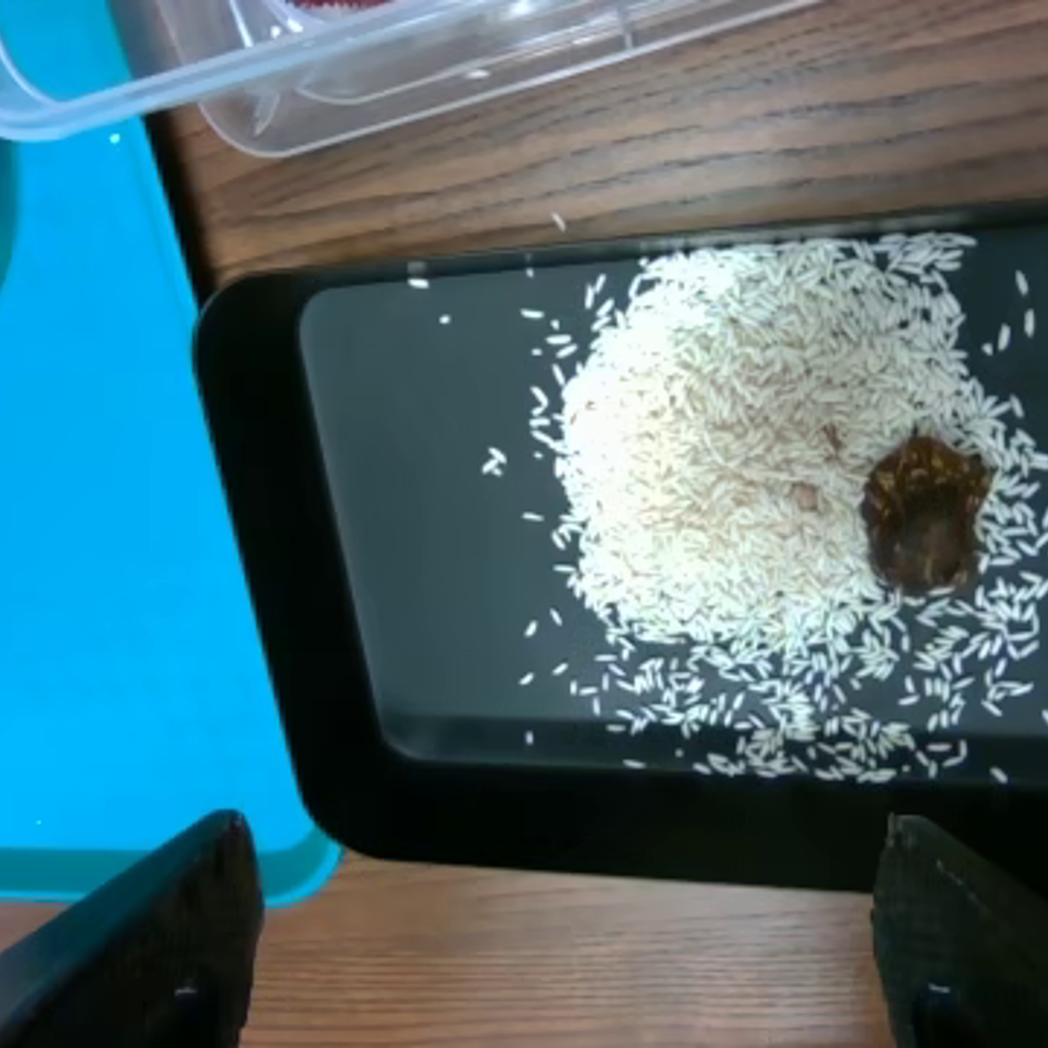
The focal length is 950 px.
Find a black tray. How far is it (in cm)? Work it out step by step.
Pixel: (269, 583)
Edges: (774, 224), (835, 888)
Apparent size = √((835 - 774)² + (888 - 224)²) = 667 px
Actual size ≈ 19.3 cm
Depth = focal length × actual size / apparent size = 950 × 19.3 / 667 = 27.5 cm
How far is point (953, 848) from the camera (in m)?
0.08
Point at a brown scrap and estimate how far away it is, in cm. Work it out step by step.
Pixel: (924, 507)
Edges: (908, 592), (936, 437)
Apparent size = √((936 - 908)² + (592 - 437)²) = 158 px
Actual size ≈ 4.2 cm
Depth = focal length × actual size / apparent size = 950 × 4.2 / 158 = 25.3 cm
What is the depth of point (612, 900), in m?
0.34
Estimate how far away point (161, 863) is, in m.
0.08
